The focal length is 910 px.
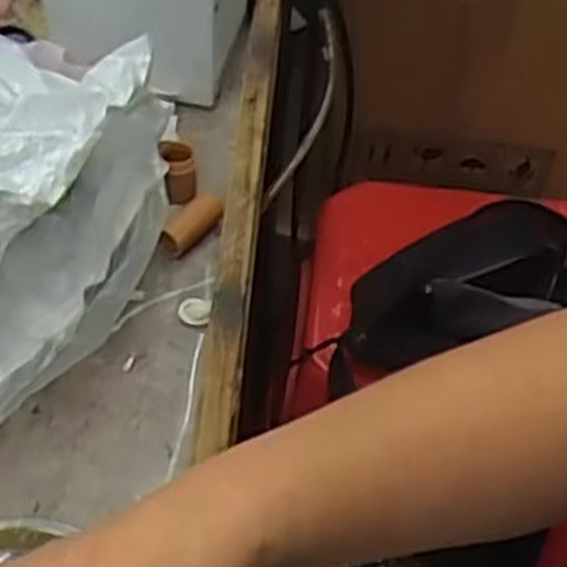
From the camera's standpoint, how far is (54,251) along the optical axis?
551mm

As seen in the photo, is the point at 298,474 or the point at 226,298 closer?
the point at 298,474

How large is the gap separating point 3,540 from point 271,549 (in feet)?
0.61

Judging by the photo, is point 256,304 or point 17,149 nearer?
point 17,149

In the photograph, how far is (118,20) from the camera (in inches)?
25.52

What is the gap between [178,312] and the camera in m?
0.54

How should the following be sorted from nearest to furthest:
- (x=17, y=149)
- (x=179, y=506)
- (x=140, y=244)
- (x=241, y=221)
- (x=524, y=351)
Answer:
(x=179, y=506), (x=524, y=351), (x=17, y=149), (x=140, y=244), (x=241, y=221)

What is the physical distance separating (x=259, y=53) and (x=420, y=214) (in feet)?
0.84

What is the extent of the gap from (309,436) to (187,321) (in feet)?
0.77

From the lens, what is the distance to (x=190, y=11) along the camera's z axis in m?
0.63

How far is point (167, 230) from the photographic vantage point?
1.823ft

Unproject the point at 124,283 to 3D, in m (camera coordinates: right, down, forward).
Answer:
(-0.085, 0.000, 0.481)

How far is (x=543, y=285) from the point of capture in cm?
75.6

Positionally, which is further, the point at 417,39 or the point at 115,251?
the point at 417,39

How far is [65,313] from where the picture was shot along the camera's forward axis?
50.1 cm

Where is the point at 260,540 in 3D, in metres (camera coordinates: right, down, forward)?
(-0.007, 0.079, 0.277)

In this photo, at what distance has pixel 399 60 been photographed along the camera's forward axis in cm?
95.4

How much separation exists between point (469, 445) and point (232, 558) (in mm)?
103

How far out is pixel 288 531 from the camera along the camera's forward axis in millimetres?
285

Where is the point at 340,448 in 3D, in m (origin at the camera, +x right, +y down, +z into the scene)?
(0.019, 0.055, 0.302)

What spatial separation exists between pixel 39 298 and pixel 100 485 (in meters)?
0.12

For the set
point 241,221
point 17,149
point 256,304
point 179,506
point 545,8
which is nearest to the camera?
point 179,506

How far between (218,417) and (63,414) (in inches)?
3.47
